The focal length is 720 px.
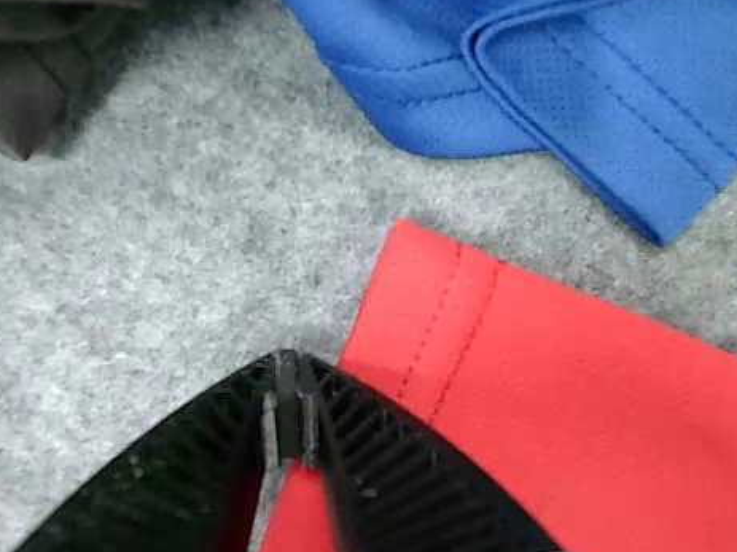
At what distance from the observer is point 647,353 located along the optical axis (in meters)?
0.12

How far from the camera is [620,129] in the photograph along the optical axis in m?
0.12

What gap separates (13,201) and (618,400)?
0.11 m

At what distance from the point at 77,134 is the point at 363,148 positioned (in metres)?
0.05

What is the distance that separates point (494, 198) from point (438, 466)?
4.9cm

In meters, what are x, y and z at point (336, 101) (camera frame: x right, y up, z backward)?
(-0.005, 0.029, -0.121)

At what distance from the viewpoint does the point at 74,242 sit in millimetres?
121

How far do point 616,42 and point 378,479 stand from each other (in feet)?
0.26

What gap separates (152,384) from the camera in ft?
0.41

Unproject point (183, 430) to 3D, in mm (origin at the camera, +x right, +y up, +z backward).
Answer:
(-26, -22, -103)

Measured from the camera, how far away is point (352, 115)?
121mm

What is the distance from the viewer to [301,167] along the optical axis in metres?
0.12

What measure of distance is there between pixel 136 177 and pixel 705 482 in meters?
0.11

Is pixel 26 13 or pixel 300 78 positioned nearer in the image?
pixel 26 13

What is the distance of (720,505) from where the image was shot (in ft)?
0.42

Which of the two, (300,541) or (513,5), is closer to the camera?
(513,5)

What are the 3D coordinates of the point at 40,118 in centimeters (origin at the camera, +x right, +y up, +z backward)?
(-5.0, 2.4, -10.7)

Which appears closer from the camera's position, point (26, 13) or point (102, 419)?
point (26, 13)

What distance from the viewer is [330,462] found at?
103 millimetres

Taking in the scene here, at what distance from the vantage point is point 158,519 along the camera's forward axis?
0.286 feet
